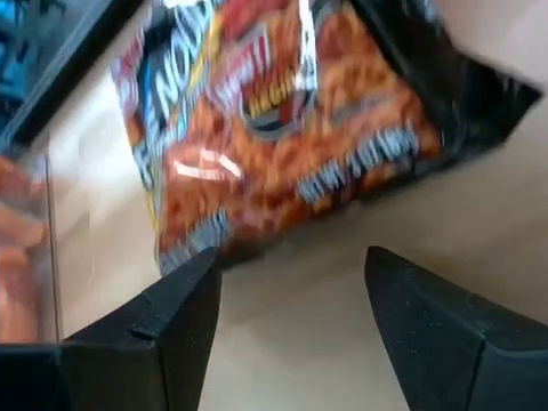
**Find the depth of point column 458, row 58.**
That's 7.5 cm.

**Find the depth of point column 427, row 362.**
That's 7.7 cm.

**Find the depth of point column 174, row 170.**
That's 12.7 cm.

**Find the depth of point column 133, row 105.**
That's 15.2 cm.

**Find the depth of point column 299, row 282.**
That's 13.9 cm.

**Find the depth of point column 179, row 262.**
That's 13.1 cm.

